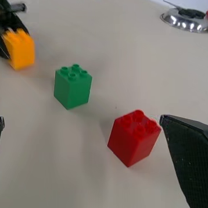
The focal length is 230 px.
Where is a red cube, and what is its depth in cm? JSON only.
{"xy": [133, 137], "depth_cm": 19.0}
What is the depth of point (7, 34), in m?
0.309
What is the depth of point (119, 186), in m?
0.198
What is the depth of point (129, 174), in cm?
20.8
